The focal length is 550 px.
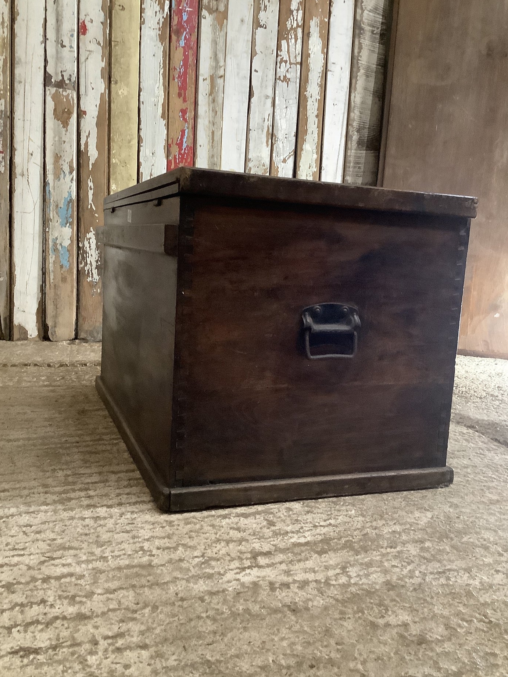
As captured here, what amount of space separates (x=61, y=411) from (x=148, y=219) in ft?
2.01

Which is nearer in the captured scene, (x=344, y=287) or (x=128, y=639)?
(x=128, y=639)

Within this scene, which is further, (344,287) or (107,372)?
(107,372)

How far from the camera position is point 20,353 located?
2.08m

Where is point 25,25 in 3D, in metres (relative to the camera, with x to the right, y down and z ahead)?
(-0.89, -1.22, 2.13)

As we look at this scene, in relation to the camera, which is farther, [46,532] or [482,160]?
[482,160]

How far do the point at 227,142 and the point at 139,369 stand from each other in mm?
1555

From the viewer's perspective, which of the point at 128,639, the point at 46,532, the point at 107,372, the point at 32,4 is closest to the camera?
the point at 128,639

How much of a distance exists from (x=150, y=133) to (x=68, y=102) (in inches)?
13.5

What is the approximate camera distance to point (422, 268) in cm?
104

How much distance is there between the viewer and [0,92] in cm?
215

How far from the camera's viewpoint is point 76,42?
2.20m

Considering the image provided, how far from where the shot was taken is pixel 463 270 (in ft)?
3.51

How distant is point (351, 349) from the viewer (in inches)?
40.2

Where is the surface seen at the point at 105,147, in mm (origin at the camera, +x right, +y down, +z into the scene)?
(-619, -795, 2290)

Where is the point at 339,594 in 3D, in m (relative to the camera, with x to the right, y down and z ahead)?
(0.11, 0.34, 0.73)

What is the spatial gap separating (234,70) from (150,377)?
1785mm

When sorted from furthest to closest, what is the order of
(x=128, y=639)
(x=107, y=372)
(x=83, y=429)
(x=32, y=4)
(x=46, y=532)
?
(x=32, y=4), (x=107, y=372), (x=83, y=429), (x=46, y=532), (x=128, y=639)

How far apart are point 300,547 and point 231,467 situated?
0.19m

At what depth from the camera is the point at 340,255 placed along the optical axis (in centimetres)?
99

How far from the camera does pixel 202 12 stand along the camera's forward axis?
230cm

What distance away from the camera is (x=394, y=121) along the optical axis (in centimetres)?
247

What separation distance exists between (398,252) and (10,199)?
5.88 ft
